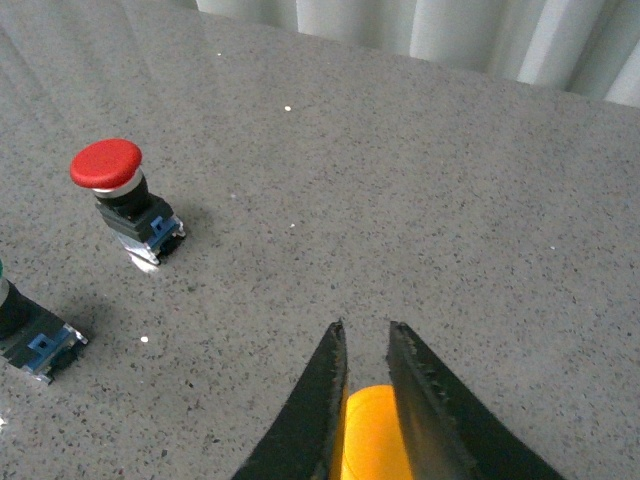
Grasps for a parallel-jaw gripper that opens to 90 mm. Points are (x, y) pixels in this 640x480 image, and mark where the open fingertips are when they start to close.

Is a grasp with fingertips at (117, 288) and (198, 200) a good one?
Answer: No

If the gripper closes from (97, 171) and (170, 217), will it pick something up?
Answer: Yes

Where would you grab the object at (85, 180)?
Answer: [[76, 220], [172, 174]]

